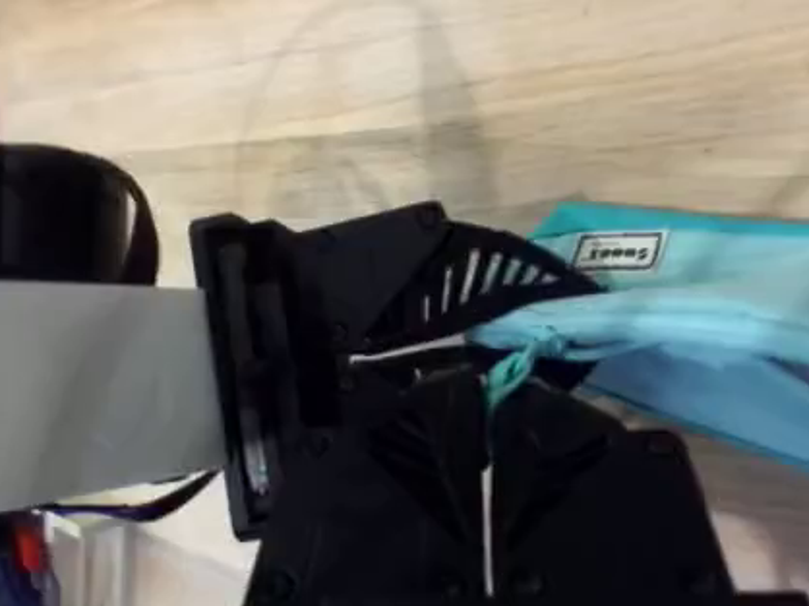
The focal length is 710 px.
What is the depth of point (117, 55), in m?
0.490
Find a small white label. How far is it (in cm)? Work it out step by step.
Location: (608, 250)
Endpoints: (575, 250), (660, 250)
Size in the image = 660 − 575 = 85 px
Real size ≈ 3.2 cm
Distance from the camera = focal length × real size ÷ size in the image = 710 × 3.2 ÷ 85 = 26.7 cm
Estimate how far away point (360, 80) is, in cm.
37.7
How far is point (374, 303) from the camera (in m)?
0.225
